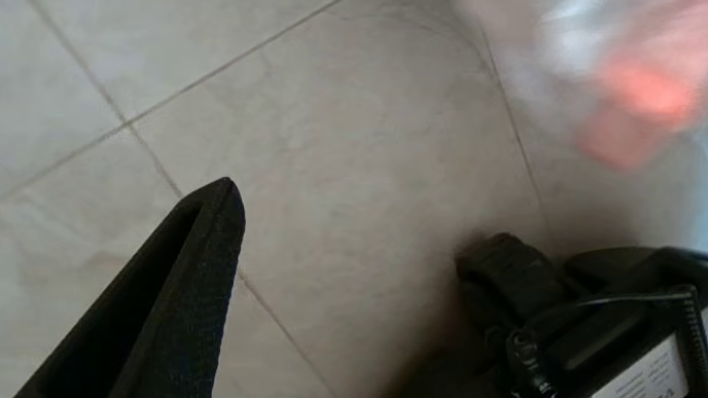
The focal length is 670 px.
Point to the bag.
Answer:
(629, 2)

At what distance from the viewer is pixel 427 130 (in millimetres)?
636

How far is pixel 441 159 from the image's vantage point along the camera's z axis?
65.5 centimetres

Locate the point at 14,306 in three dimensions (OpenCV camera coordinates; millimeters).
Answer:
(-262, 85, 556)

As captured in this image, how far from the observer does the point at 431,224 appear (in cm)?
67.9

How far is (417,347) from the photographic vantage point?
73.3 centimetres

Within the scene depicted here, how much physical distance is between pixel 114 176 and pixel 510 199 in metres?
0.390

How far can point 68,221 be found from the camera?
0.545 meters

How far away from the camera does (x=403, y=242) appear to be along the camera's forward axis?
67.4 cm

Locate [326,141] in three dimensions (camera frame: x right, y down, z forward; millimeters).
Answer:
(-22, -50, 599)

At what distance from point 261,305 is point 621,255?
1.314 feet

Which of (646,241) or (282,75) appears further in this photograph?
(646,241)

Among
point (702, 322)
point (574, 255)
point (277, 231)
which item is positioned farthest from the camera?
point (574, 255)

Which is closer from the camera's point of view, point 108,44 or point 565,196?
point 108,44

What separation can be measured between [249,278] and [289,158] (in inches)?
4.61

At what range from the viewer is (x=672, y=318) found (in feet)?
1.657

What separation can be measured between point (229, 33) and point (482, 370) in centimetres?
34.2

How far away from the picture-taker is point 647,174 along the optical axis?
78.8 centimetres
